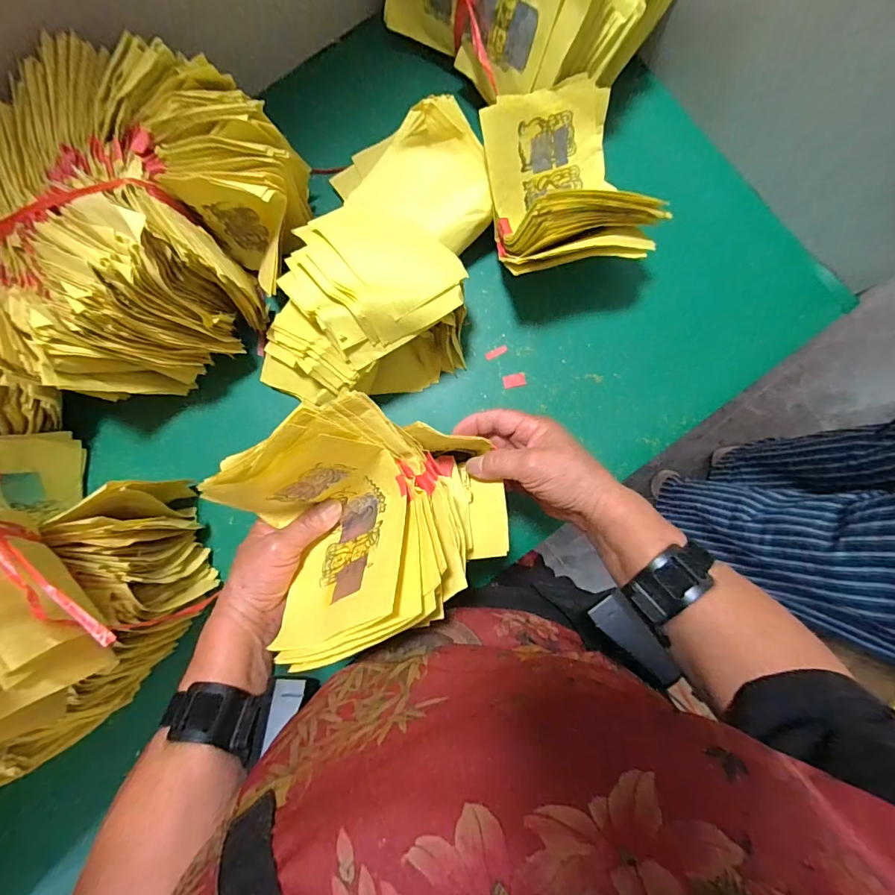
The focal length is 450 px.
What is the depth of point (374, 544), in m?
0.288
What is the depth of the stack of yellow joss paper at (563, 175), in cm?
42.2
